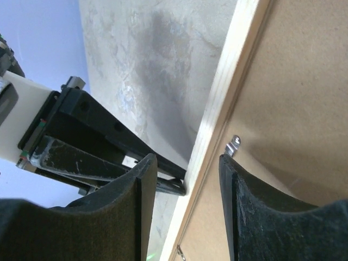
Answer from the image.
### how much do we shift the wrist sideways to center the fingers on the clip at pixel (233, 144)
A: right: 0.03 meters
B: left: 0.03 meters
A

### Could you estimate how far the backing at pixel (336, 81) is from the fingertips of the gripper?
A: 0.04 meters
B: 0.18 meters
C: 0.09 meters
C

